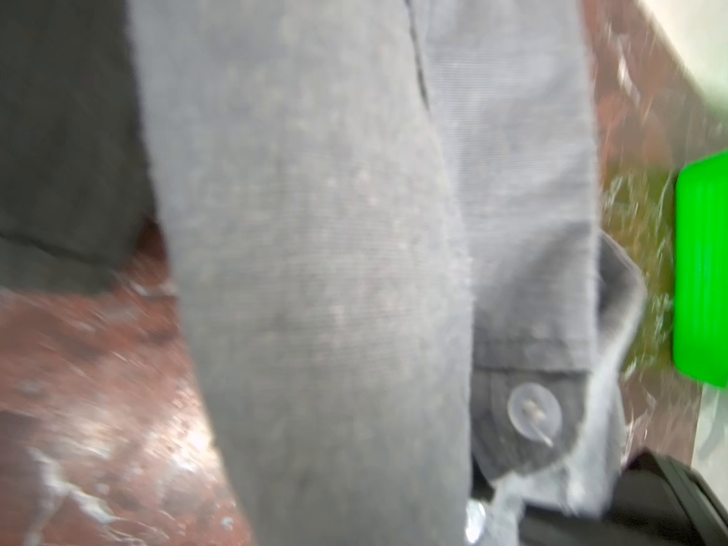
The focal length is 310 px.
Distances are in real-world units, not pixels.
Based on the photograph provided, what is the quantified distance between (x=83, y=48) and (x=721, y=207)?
0.65 m

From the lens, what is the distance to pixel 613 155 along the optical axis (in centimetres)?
36.8

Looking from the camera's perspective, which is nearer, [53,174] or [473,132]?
[473,132]

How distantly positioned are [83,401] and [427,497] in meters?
0.20

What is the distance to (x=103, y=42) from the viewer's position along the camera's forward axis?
121mm

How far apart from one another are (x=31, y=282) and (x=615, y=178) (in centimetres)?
53.3

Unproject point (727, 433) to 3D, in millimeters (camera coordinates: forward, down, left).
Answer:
(518, 277, -670)

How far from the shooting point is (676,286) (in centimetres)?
44.7

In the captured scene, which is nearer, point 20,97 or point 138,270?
point 20,97

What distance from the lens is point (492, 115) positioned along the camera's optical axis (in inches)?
3.33

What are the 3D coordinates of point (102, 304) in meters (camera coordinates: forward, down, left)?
(0.173, 0.015, 0.139)

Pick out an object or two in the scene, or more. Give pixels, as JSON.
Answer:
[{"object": "light grey shirt", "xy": [327, 283]}, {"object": "clear button", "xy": [534, 415]}]

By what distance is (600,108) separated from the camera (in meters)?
0.35

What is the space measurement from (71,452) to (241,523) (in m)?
0.10

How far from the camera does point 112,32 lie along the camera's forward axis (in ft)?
0.40

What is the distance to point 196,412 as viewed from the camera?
7.62 inches

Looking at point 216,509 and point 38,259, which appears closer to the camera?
point 38,259

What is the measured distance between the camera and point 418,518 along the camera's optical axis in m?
0.06
